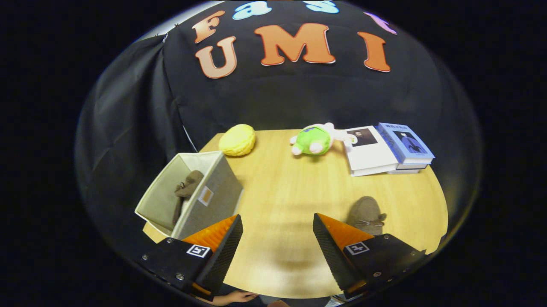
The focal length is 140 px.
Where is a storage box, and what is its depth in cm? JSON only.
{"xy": [210, 207], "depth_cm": 25.5}
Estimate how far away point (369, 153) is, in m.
0.384
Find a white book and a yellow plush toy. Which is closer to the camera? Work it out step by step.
White book: at (371, 158), depth ≈ 36.6 cm
Yellow plush toy: at (236, 143), depth ≈ 51.2 cm
Depths: 36.6 < 51.2
Closer to the camera: white book
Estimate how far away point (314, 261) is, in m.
0.218
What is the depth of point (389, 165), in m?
0.320
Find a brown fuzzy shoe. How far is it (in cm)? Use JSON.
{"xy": [365, 218], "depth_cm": 20.3}
